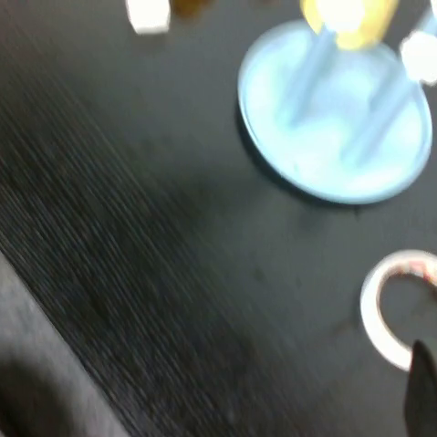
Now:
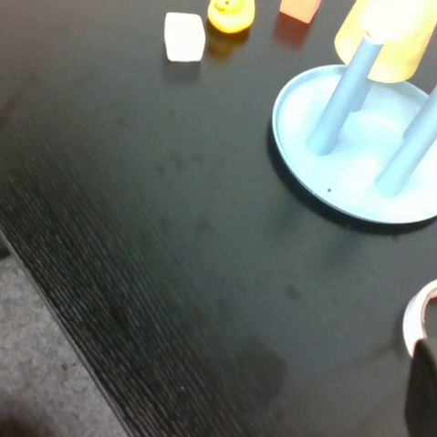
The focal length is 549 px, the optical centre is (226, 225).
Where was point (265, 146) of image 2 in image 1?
[234, 124]
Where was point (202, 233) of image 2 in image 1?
[174, 219]
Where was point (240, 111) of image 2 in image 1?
[209, 88]
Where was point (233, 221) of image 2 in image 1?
[203, 205]
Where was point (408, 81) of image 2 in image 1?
[379, 43]
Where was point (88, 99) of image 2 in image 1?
[56, 84]
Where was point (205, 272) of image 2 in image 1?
[178, 258]
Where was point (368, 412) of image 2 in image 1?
[327, 381]
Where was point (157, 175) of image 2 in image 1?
[128, 162]
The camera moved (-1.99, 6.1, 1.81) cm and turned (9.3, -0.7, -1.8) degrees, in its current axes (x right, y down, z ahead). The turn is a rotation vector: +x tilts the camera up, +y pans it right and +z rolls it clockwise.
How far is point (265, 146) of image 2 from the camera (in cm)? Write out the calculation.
Same point in image 1: (234, 124)
Lens distortion: small
Corrected for the turn = (234, 124) rotated by (-9.3, 0.7, 1.8) degrees = (242, 215)
Parallax in y = 215 − 146 = 69 px
Pixels from centre = 215 − 225 = -10 px
Depth = (focal length × move down − pixels from centre × move ahead) / parallax = (549 × 6.1 − (-10) × 1.81) / 69 = (3348.9 − (-18.1)) / 69 = 3367 / 69 = 48.8 cm
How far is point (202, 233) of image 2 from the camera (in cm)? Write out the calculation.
Same point in image 1: (174, 219)
Lens distortion: small
Corrected for the turn = (174, 219) rotated by (-9.3, 0.7, 1.8) degrees = (179, 307)
Parallax in y = 307 − 233 = 74 px
Pixels from centre = 307 − 225 = 82 px
Depth = (focal length × move down − pixels from centre × move ahead) / parallax = (549 × 6.1 − 82 × 1.81) / 74 = (3348.9 − 148.42) / 74 = 3200.48 / 74 = 43.2 cm
